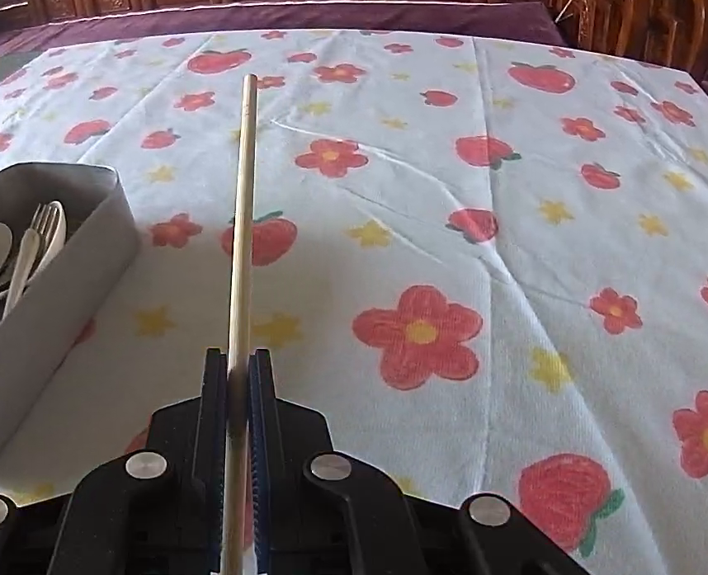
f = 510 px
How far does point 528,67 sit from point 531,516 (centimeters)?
49
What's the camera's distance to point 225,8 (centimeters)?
112
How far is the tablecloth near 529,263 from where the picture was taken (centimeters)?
31
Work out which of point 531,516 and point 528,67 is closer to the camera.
point 531,516
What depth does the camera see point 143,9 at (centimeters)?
124
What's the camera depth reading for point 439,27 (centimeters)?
93
